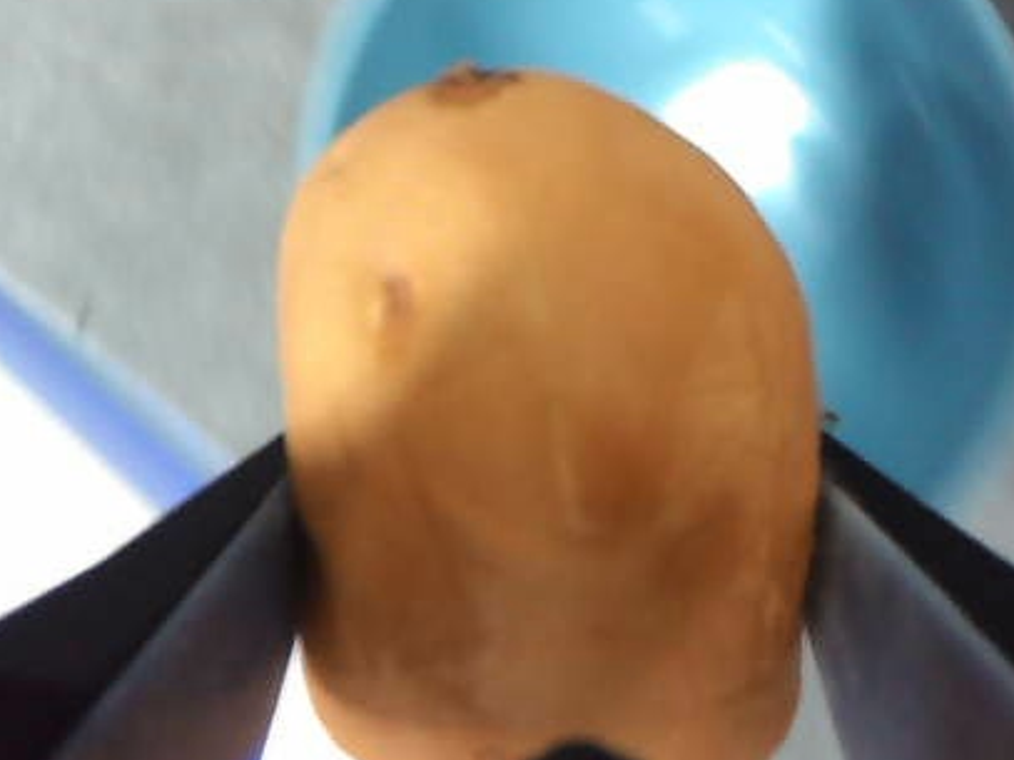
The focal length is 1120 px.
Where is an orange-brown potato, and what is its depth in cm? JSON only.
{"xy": [554, 409], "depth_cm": 9.3}
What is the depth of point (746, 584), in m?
0.10
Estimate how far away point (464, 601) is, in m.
0.10
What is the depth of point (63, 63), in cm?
29.8
